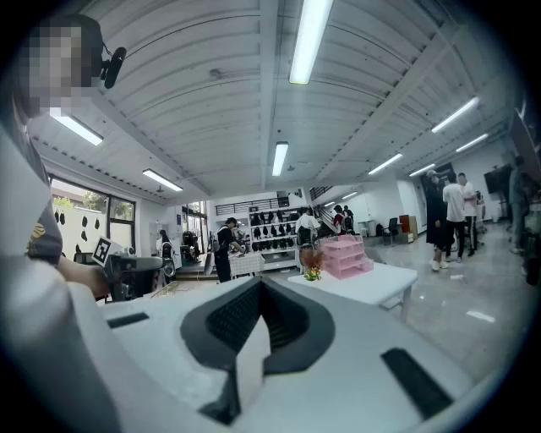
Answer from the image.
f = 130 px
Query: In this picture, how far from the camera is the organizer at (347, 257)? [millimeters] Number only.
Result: 766
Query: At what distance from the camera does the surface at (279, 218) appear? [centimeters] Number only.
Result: 375.5
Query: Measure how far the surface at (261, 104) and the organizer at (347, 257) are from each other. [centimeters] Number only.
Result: 187.1
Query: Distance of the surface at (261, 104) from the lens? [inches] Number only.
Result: 51.3
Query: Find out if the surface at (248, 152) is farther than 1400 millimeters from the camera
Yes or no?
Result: Yes
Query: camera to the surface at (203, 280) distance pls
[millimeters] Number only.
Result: 3391
